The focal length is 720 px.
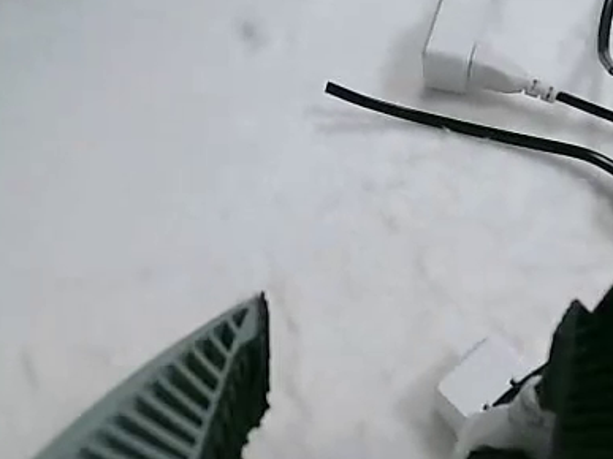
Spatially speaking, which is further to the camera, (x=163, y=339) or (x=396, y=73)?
(x=396, y=73)

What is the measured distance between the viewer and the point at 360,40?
295 millimetres

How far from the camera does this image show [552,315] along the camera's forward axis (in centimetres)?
23.8

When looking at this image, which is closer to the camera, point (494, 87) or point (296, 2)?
point (494, 87)

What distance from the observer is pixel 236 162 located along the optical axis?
0.275 metres

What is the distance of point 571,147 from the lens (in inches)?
10.23

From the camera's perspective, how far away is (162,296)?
25.5cm

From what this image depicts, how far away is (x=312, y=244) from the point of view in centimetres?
25.7

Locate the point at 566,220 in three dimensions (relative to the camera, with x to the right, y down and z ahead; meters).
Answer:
(0.090, -0.003, 0.252)

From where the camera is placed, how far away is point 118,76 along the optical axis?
302 millimetres

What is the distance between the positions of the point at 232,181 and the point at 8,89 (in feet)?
0.373

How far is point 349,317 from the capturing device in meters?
0.244

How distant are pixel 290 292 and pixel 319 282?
0.010 m

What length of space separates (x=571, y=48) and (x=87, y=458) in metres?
0.254

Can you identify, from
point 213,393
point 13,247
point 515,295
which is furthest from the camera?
point 13,247

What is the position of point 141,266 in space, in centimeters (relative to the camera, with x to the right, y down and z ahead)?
(-6.0, 1.3, 26.1)

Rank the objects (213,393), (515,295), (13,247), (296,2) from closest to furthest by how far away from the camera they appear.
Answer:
1. (213,393)
2. (515,295)
3. (13,247)
4. (296,2)

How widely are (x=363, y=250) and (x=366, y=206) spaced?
0.057ft

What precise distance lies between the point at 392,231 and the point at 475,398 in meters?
0.064

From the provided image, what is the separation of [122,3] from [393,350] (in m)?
0.198

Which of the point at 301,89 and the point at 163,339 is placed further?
the point at 301,89

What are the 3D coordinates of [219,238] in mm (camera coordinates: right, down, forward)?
(-32, 3, 262)

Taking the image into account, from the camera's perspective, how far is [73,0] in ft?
1.064
